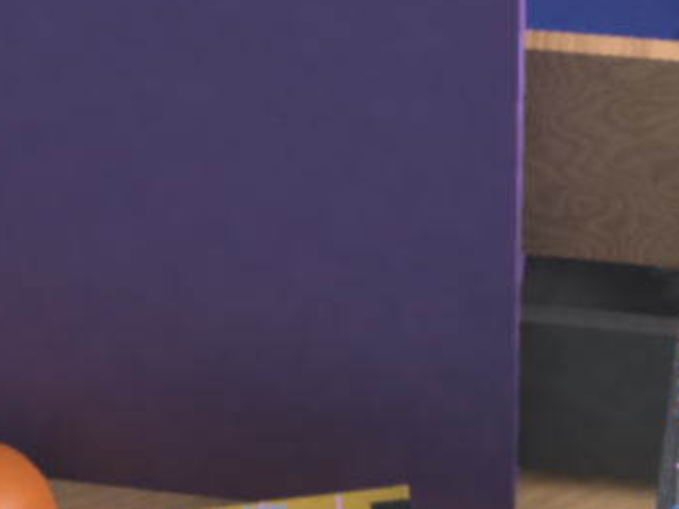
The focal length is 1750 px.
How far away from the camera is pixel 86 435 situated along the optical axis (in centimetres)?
69.0

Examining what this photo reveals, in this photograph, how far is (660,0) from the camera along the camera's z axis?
664 millimetres

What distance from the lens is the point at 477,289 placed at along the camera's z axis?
0.579 metres

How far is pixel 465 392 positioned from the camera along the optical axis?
624 millimetres

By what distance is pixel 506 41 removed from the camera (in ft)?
1.623
